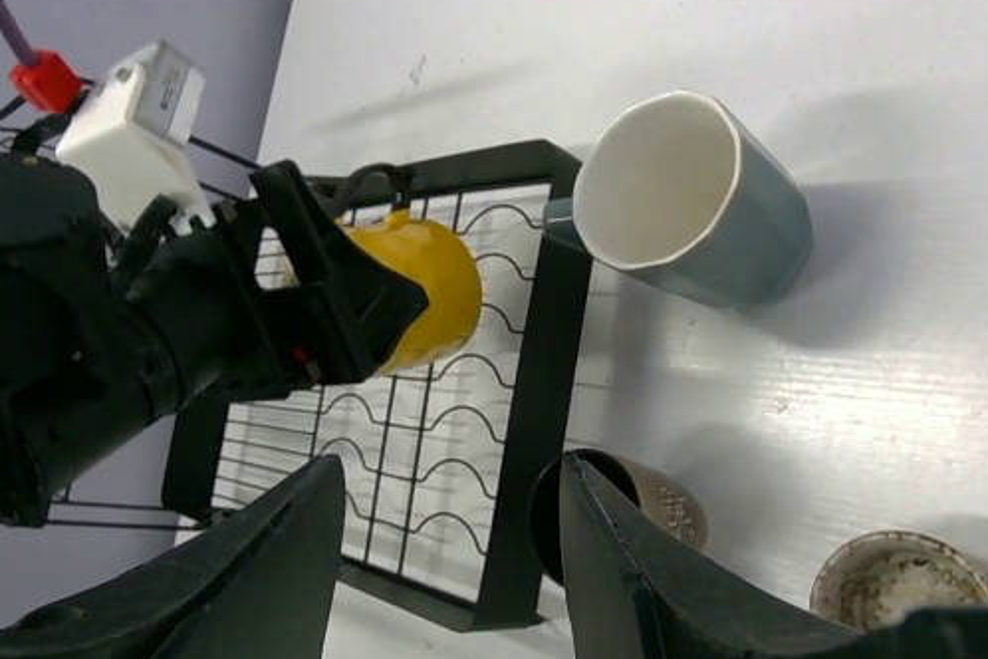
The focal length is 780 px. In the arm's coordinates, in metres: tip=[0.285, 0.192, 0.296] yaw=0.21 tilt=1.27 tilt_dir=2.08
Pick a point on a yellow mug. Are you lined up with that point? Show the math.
Yellow mug: pixel (417, 249)
Where the gripper would land if it went straight down: (885, 540)
Gap right in the picture: about -0.196 m
Gap up in the picture: about 0.164 m
Picture right, in the arm's axes = (cos(yaw), sin(yaw)) = (cos(0.21), sin(0.21)) = (0.978, 0.208)
Picture up, in the arm's axes = (-sin(yaw), cos(yaw)) = (-0.208, 0.978)
Move = gap right * picture right + gap up * picture up = -0.196 * (0.978, 0.208) + 0.164 * (-0.208, 0.978) = (-0.226, 0.120) m
Target = tip + move = (0.285, 0.192) + (-0.226, 0.120) = (0.059, 0.312) m
Distance to move = sqrt((-0.226)^2 + 0.120^2) = 0.256 m
Lined up (within 0.02 m)? 0.256 >= 0.02, so no
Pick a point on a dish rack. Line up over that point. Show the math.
Dish rack: pixel (445, 443)
Where the gripper would land if it went straight down: (885, 540)
Gap right in the picture: about -0.282 m
Gap up in the picture: about 0.079 m
Picture right, in the arm's axes = (cos(yaw), sin(yaw)) = (cos(0.21), sin(0.21)) = (0.978, 0.208)
Picture up, in the arm's axes = (-sin(yaw), cos(yaw)) = (-0.208, 0.978)
Move = gap right * picture right + gap up * picture up = -0.282 * (0.978, 0.208) + 0.079 * (-0.208, 0.978) = (-0.292, 0.019) m
Target = tip + move = (0.285, 0.192) + (-0.292, 0.019) = (-0.007, 0.211) m
Distance to move = sqrt((-0.292)^2 + 0.019^2) = 0.293 m
Lined up before the move (within 0.02 m)? 0.293 >= 0.02, so no
